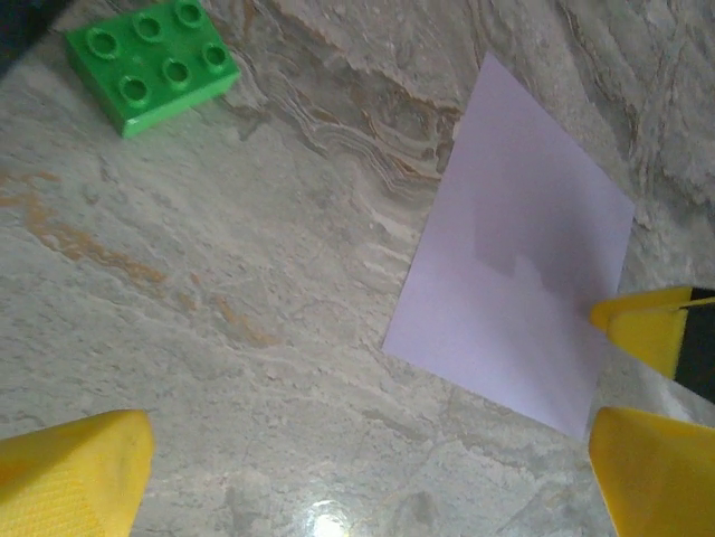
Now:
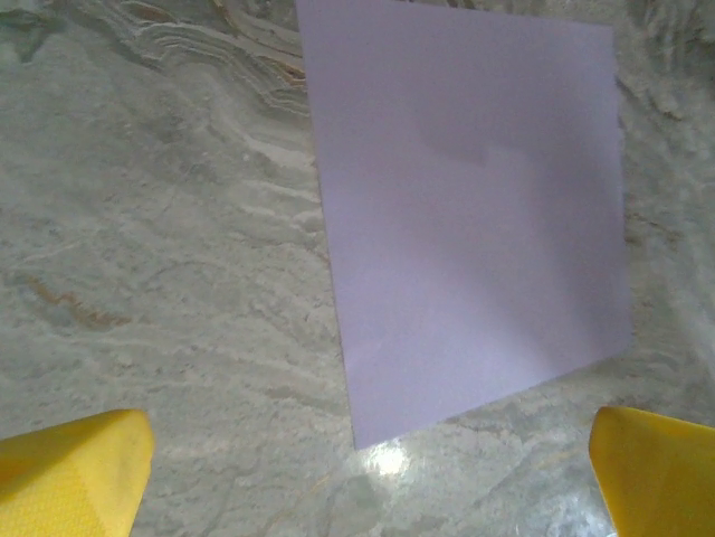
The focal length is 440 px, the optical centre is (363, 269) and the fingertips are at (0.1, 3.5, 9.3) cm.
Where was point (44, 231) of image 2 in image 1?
[235, 264]
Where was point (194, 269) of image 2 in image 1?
[328, 306]
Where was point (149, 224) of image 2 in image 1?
[302, 268]
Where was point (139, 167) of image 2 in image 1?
[302, 224]
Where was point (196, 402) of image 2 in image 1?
[315, 414]
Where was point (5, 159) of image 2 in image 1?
[220, 208]
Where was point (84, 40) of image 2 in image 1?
[281, 130]
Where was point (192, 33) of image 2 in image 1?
[348, 132]
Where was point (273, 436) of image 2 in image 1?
[363, 451]
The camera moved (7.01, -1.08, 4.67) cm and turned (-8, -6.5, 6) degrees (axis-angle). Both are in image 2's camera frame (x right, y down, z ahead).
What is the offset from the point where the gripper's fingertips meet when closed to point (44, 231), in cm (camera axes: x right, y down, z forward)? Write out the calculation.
In image 1: (235, 264)
Lens distortion: small
Corrected for the turn = (235, 264) rotated by (8, 6.5, -6) degrees = (284, 214)
Disparity in x = 284 - 44 = 240 px
Pixels from centre = 284 - 363 = -79 px
Depth = (focal length * move right - pixels from centre * move ahead) / disparity = (440 * 7.01 - (-79) * 4.67) / 240 = (3084.4 - (-368.93)) / 240 = 3453.33 / 240 = 14.4 cm
Right of the camera ≈ -10.6 cm
Down from the camera ≈ -1.3 cm
From the fingertips = (right, down, depth) - fingertips = (-10.6, -1.3, 14.4) - (0.1, 3.5, 9.3) = (-10.7, -4.8, 5.1) cm
Between the fingers? no
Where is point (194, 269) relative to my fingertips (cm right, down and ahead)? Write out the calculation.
In image 1: (328, 306)
Lens distortion: small
Corrected for the turn = (328, 306) rotated by (8, 6.5, -6) degrees = (379, 245)
Disparity in x = 379 - 194 = 185 px
Pixels from centre = 379 - 363 = 16 px
Depth = (focal length * move right - pixels from centre * move ahead) / disparity = (440 * 7.01 - 16 * 4.67) / 185 = (3084.4 - 74.72) / 185 = 3009.68 / 185 = 16.3 cm
Right of the camera = (x - centre x) * depth / focal length = (194 - 363) * 16.3 / 440 = -6.3 cm
Down from the camera = (y - centre y) * depth / focal length = (269 - 269) * 16.3 / 440 = 0.0 cm
From the fingertips = (right, down, depth) - fingertips = (-6.3, 0.0, 16.3) - (0.1, 3.5, 9.3) = (-6.4, -3.5, 7.0) cm
Between the fingers? no
